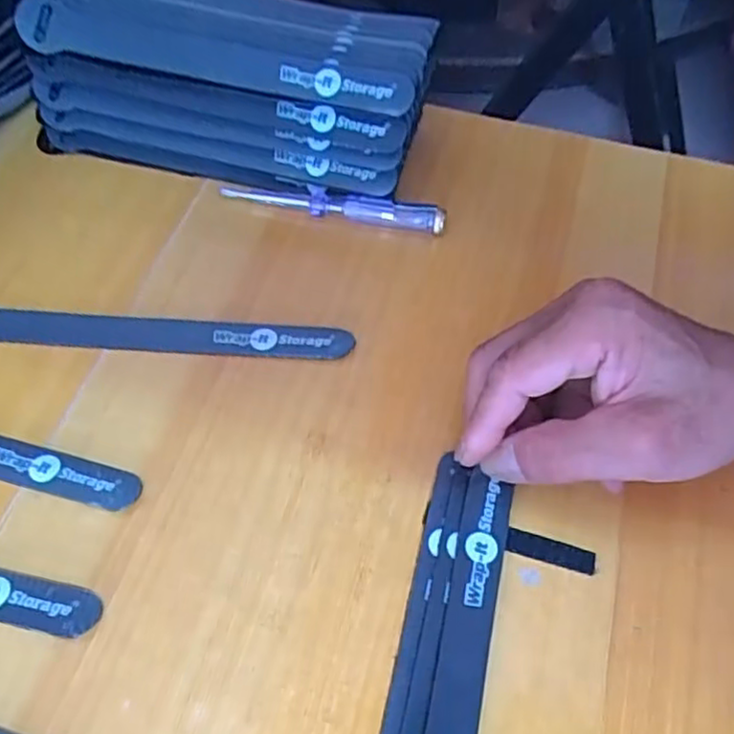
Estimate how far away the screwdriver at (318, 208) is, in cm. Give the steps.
Opposite edges: (221, 187), (445, 222)
Physical size across the line of sight: about 12.0 cm
Size in pixels = sqrt((445 - 221)^2 + (222 - 187)^2) = 227 px
Focal length: about 680 px
Distance = focal length * physical size / size in pixels = 680 * 12.0 / 227 = 35.9 cm
